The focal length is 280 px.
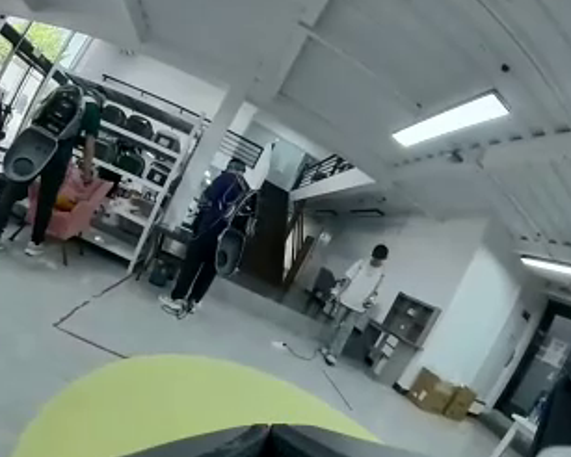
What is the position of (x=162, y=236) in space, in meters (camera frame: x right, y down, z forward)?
(-1.456, 0.065, 3.178)

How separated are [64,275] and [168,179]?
144.7cm

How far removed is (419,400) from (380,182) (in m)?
3.12

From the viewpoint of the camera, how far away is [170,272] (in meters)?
3.02

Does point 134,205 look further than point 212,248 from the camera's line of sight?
Yes

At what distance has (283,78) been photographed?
3071 mm

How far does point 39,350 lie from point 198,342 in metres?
1.23

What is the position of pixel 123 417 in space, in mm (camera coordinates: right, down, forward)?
(-176, 198, 228)

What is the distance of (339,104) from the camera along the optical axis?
3.33m

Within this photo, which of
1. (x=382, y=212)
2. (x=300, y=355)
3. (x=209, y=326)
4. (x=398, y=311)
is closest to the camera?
(x=209, y=326)

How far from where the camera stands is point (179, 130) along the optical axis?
322.5cm

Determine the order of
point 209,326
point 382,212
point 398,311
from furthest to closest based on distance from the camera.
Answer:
point 382,212
point 398,311
point 209,326

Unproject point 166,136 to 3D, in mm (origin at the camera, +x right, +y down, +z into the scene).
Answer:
(-1328, -1090, 3065)

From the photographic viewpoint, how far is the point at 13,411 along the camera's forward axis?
623mm

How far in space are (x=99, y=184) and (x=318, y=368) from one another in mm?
3140

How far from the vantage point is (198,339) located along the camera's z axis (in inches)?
83.81

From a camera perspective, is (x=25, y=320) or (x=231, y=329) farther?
(x=231, y=329)

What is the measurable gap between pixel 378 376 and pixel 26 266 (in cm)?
413.7

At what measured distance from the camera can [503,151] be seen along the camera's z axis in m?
2.33

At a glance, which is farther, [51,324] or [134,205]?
[134,205]

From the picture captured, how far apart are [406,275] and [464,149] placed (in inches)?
89.57

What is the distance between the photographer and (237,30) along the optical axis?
274.0 centimetres

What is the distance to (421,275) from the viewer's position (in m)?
4.11
